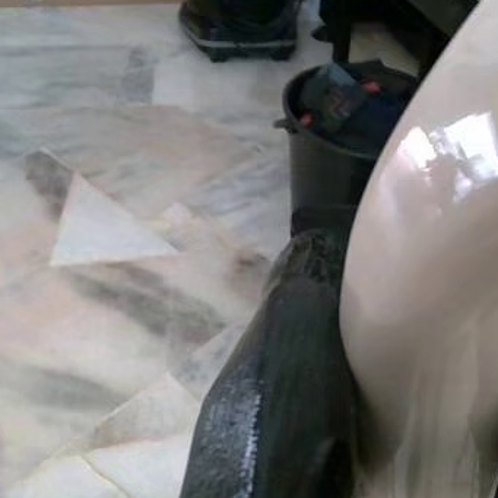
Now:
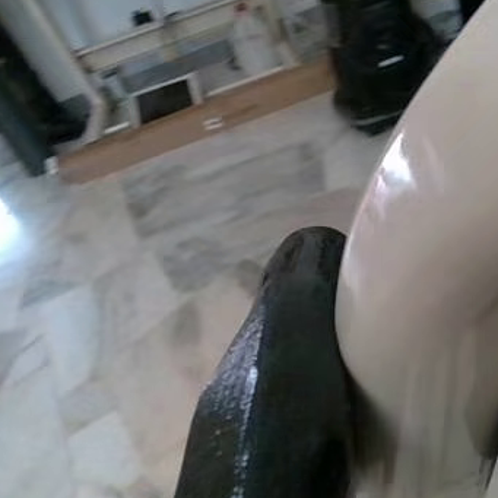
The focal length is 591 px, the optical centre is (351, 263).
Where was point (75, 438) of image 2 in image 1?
out of view
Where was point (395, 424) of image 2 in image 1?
on the gripper
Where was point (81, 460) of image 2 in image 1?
out of view
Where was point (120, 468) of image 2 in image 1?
out of view
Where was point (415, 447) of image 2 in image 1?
on the gripper
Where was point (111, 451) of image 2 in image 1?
out of view
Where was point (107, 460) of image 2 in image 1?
out of view
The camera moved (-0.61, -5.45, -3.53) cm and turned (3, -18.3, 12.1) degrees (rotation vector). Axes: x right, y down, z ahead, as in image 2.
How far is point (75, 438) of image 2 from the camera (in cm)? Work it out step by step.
Same point in image 1: out of view, so can't triangulate
Estimated depth ≈ 112.8 cm
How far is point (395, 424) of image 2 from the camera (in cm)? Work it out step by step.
Same point in image 1: it moves with the camera, so can't triangulate
Estimated depth ≈ 7.0 cm
